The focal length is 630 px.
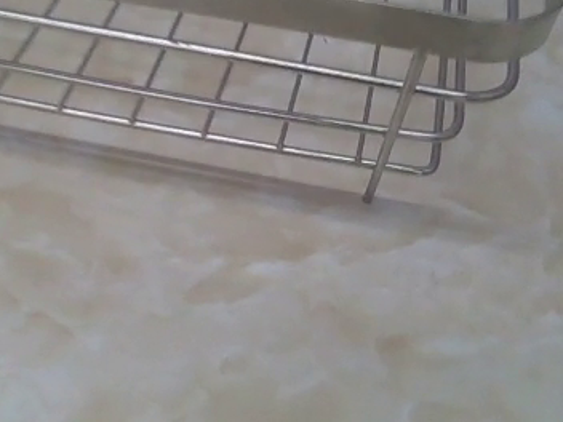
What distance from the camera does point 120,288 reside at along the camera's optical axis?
23.2cm

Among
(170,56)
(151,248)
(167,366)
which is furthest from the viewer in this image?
(170,56)

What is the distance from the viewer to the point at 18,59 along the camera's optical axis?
29.3cm

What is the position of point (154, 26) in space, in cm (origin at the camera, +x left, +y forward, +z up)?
(6.4, 31.0, 9.3)

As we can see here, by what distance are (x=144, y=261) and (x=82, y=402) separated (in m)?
0.05

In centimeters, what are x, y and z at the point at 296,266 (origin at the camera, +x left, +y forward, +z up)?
(-0.6, 24.1, -2.0)

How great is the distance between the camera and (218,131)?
10.78 inches

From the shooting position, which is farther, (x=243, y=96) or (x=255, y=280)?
(x=243, y=96)

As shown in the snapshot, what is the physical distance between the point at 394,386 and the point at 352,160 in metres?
0.08

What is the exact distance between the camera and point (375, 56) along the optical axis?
0.993ft

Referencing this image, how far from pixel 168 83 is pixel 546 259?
17.8 centimetres

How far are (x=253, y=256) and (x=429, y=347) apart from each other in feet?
0.23

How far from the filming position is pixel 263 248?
24.4 cm

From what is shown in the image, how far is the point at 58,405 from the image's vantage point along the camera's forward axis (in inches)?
8.23

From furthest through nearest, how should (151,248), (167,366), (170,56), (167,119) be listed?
(170,56) > (167,119) > (151,248) > (167,366)

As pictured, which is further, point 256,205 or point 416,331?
point 256,205

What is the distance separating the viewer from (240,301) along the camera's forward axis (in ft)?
0.76

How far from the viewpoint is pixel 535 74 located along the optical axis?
0.989ft

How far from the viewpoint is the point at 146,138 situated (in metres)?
0.27

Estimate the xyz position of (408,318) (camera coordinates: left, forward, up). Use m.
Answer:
(-0.046, 0.232, -0.038)

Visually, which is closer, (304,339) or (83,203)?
(304,339)

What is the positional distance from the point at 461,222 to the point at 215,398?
4.62 inches

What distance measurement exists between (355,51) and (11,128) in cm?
16.4
